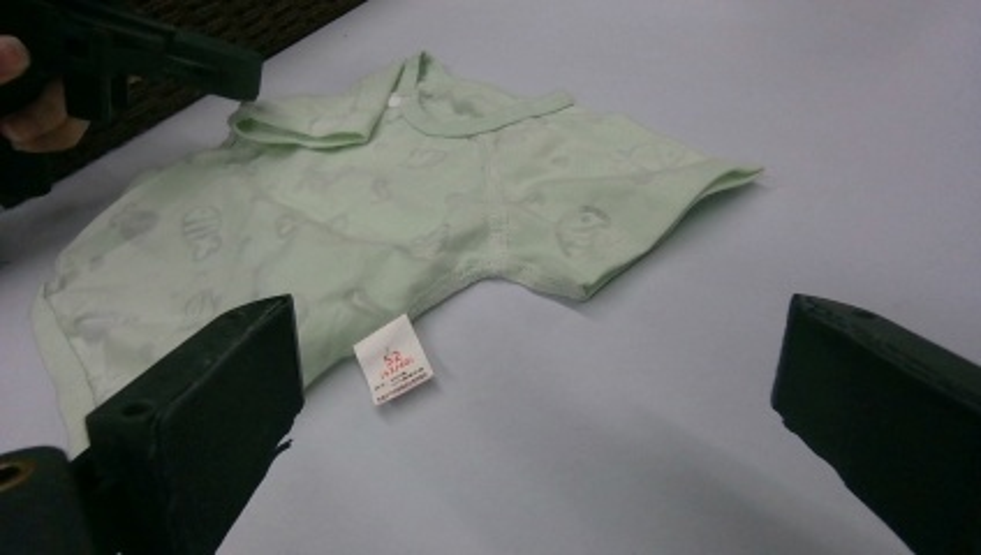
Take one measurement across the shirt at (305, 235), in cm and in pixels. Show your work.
Physical size ≈ 29.2 cm
Opposite edges: (33, 320), (647, 129)
Size in pixels = sqrt((647 - 33)^2 + (320 - 129)^2) = 643 px
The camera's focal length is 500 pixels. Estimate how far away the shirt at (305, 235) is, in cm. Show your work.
Depth = focal length * physical size / size in pixels = 500 * 29.2 / 643 = 22.7 cm
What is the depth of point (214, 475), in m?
0.066
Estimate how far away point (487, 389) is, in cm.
15.1
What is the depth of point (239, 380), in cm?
7.2
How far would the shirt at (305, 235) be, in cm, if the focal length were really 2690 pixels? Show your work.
Depth = focal length * physical size / size in pixels = 2690 * 29.2 / 643 = 122.2 cm
